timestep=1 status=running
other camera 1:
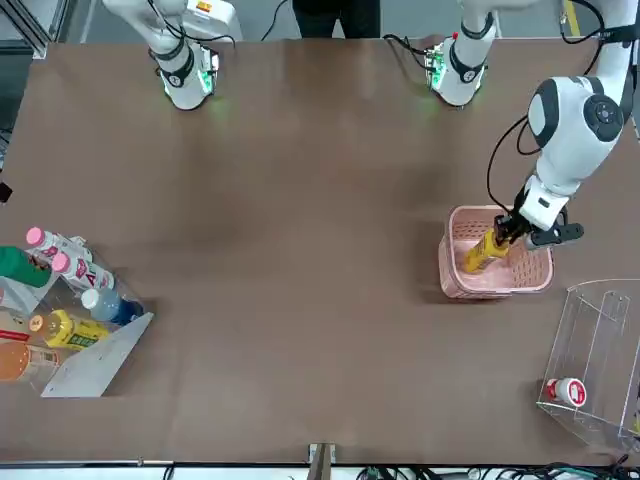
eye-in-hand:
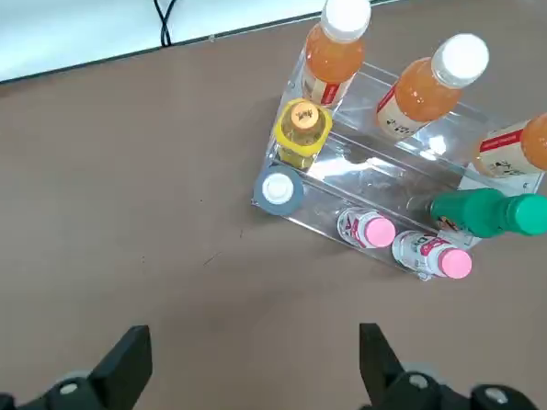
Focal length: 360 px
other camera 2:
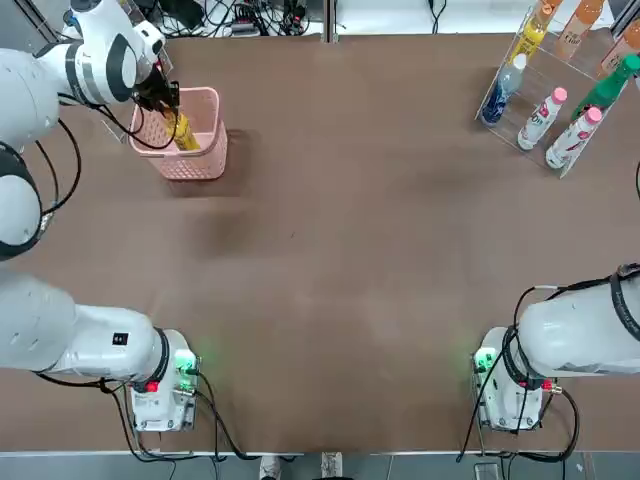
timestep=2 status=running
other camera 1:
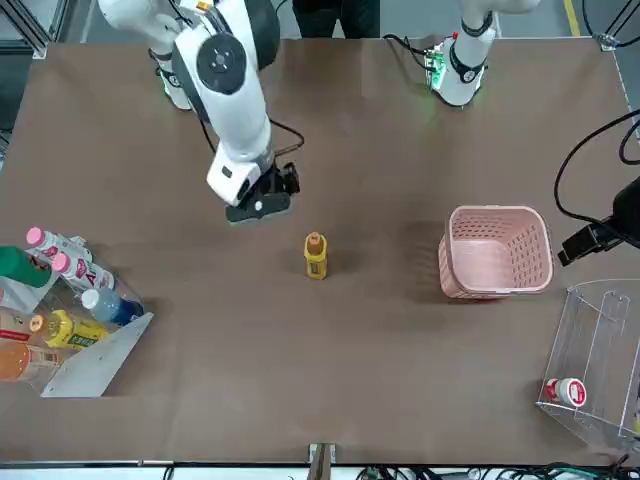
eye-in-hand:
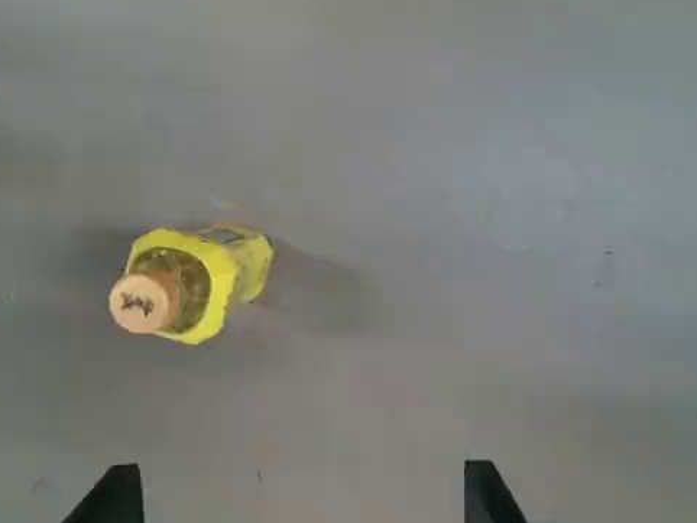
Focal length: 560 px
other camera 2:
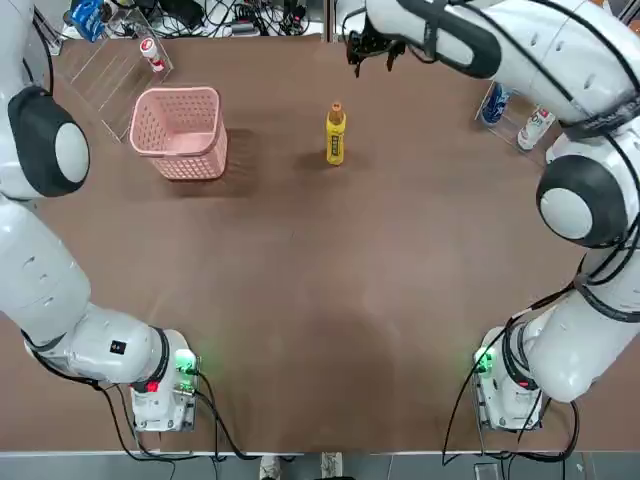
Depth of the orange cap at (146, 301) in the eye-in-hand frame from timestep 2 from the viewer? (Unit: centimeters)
26.4 centimetres.
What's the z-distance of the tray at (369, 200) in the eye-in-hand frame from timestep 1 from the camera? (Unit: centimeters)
58.8 centimetres.
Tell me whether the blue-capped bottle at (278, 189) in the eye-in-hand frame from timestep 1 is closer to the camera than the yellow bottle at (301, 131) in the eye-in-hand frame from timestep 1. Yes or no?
No.
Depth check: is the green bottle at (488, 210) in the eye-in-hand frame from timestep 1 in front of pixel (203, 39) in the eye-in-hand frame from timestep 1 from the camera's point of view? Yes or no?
Yes.
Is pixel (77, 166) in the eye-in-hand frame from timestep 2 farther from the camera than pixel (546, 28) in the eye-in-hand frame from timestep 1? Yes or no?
No.
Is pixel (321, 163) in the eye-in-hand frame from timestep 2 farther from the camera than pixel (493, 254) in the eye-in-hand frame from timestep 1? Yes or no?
No.
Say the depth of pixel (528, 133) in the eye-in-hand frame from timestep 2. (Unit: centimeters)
46.7 centimetres.
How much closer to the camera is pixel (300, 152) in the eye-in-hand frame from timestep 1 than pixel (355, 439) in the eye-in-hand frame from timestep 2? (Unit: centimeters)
7.5 centimetres.
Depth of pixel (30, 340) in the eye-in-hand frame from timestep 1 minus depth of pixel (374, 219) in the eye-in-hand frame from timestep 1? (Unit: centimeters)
22.6 centimetres.
